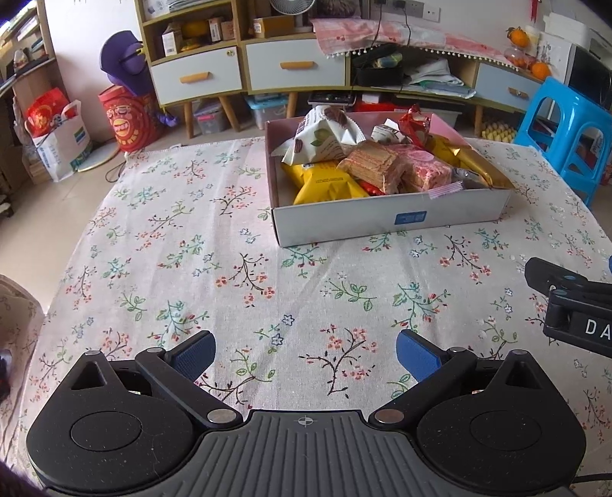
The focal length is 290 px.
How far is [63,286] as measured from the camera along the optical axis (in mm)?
248

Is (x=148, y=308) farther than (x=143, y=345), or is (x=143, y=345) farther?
(x=148, y=308)

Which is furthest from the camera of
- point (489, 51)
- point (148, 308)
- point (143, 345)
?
point (489, 51)

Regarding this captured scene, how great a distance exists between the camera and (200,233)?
28.5cm

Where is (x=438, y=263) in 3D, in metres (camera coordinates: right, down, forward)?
(0.119, -0.001, 0.240)

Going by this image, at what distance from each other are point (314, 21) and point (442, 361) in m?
1.188

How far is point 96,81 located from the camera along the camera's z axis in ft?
3.175

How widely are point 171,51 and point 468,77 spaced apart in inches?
47.56

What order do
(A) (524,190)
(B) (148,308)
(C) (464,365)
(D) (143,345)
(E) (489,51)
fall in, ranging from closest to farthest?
(C) (464,365)
(D) (143,345)
(B) (148,308)
(A) (524,190)
(E) (489,51)

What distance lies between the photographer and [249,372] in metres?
0.194

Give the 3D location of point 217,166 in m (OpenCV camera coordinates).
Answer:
(-0.124, -0.135, 0.365)

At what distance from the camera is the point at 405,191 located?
0.836 feet

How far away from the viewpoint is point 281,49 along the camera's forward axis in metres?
0.814

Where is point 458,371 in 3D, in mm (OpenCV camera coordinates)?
(48, 34, 77)

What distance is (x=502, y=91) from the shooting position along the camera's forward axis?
0.841m

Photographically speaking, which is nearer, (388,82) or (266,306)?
(266,306)

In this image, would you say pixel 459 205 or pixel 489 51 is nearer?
pixel 459 205

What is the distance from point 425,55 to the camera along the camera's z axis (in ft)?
2.817

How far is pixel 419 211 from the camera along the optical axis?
9.73 inches

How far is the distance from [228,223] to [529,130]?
129.5cm

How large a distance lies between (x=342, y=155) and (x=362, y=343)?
176 millimetres

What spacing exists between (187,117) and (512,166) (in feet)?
3.919

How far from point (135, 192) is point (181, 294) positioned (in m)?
0.217
